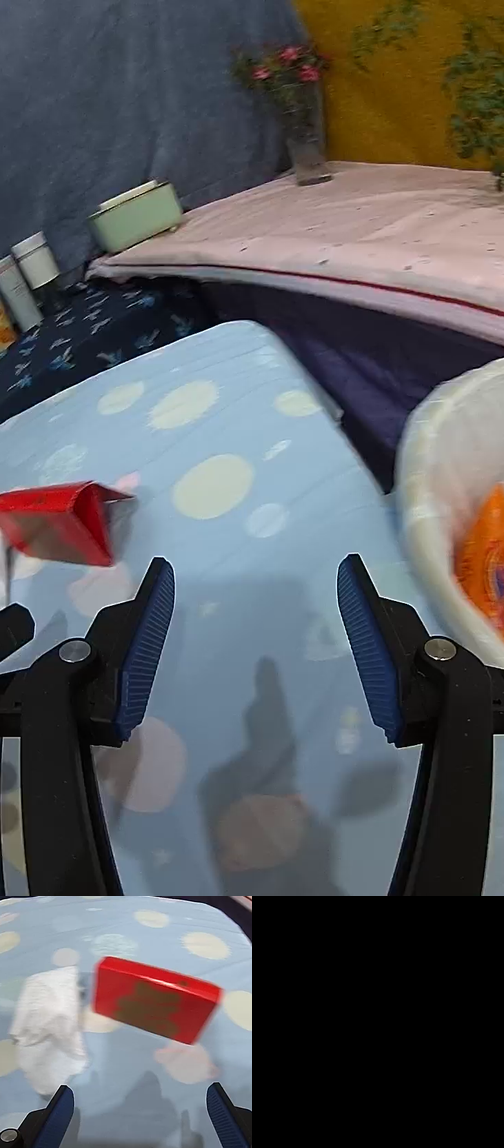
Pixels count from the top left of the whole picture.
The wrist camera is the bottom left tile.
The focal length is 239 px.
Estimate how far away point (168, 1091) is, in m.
0.168
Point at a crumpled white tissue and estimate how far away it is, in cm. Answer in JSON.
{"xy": [52, 1024], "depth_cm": 16.6}
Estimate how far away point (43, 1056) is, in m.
0.161
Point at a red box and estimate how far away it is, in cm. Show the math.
Location: (157, 1001)
Opposite edges: (95, 980), (209, 1017)
Size in the image = √((209 − 95)² + (1017 − 980)²) = 120 px
Real size ≈ 8.8 cm
Depth = focal length × real size / size in the image = 239 × 8.8 / 120 = 17.5 cm
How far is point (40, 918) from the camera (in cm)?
27.7
